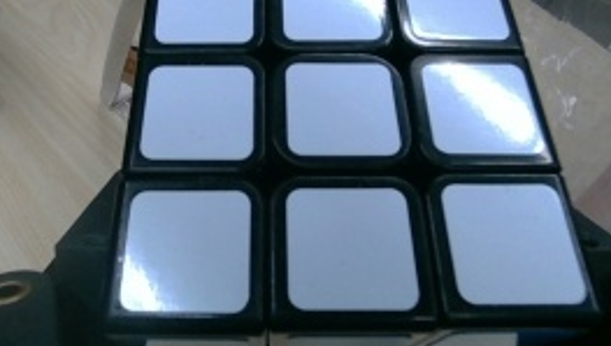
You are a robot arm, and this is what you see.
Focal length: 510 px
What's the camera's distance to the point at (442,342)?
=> 0.072 meters.
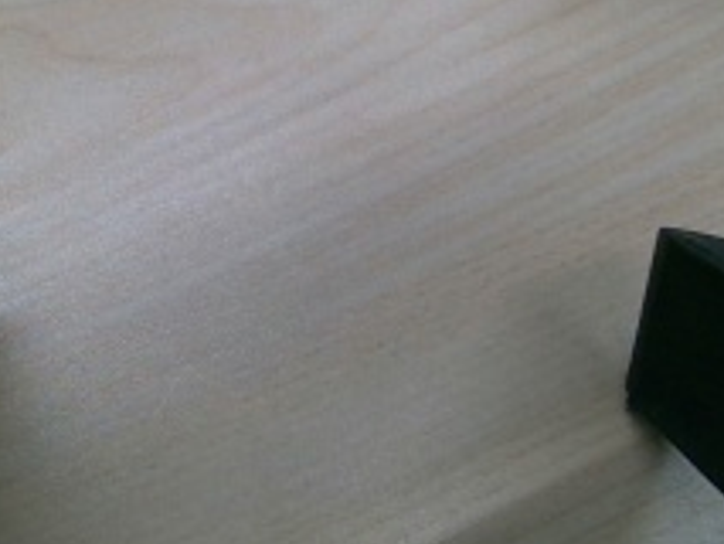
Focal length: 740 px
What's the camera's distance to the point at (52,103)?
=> 0.111 meters.
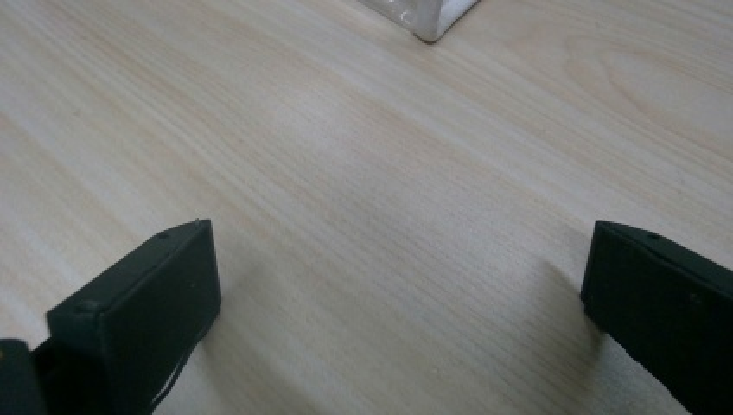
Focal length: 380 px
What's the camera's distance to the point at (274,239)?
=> 0.105 meters.
